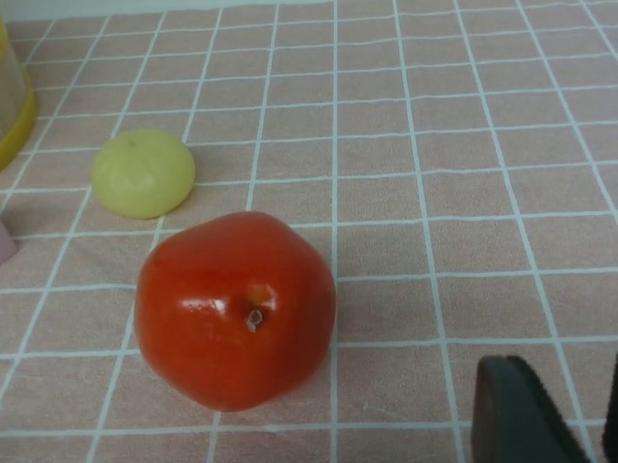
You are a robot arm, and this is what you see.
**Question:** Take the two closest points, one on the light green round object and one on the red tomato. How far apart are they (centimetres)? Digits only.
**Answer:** 9.5

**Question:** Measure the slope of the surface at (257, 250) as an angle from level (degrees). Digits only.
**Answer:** 12

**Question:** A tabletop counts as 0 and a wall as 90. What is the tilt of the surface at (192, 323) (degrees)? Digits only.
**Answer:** 57

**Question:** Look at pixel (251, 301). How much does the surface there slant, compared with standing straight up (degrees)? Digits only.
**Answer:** 53

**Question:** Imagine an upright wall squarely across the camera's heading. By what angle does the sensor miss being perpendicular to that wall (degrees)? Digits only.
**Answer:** 46

